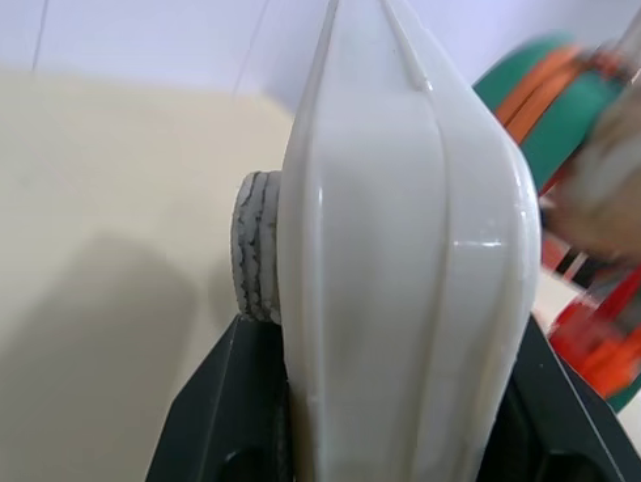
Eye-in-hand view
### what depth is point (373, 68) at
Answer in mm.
It's about 77 mm away.

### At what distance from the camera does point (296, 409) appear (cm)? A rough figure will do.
6 cm, roughly.

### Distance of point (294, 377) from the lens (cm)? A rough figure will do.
About 6 cm from the camera.

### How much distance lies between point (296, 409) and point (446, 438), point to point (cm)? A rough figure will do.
My estimate is 2 cm.

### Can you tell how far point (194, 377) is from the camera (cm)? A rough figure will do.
7 cm, roughly.

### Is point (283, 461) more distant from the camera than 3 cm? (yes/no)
yes

